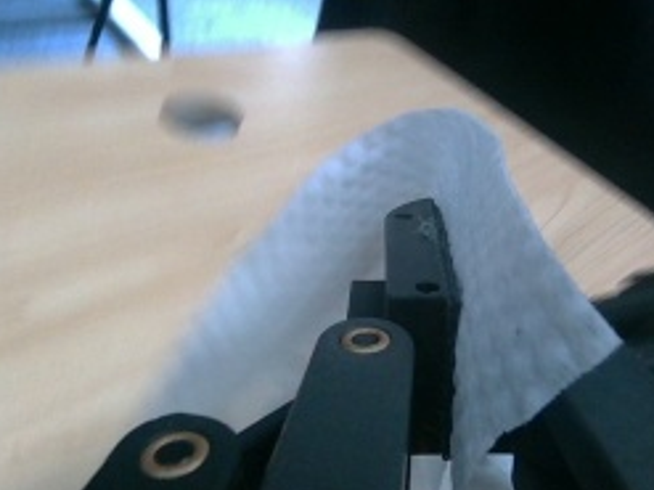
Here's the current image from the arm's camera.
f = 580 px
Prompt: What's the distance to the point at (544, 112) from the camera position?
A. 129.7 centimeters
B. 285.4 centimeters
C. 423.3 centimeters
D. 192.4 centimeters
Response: A

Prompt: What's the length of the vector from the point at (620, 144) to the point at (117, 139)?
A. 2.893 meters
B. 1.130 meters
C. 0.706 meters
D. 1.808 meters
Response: B

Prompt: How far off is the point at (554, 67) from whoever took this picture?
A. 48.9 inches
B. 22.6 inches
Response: A

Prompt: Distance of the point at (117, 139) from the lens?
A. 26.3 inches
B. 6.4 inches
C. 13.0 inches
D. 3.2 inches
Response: C

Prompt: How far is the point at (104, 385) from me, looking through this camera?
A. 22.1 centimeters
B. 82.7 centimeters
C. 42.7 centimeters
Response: A

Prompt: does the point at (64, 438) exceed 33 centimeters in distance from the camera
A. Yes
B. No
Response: B

